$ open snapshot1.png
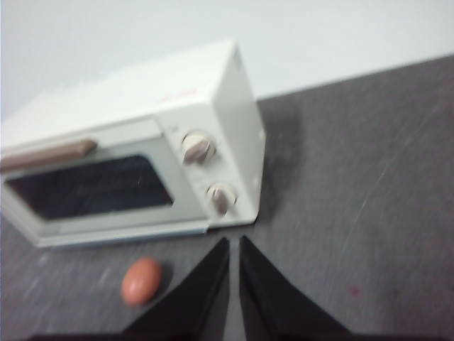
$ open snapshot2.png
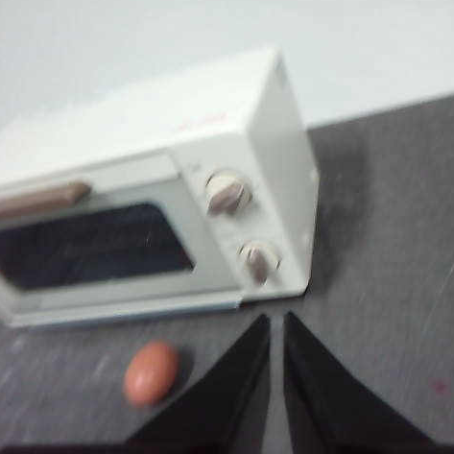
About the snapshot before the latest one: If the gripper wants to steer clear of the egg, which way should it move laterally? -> right
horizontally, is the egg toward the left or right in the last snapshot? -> left
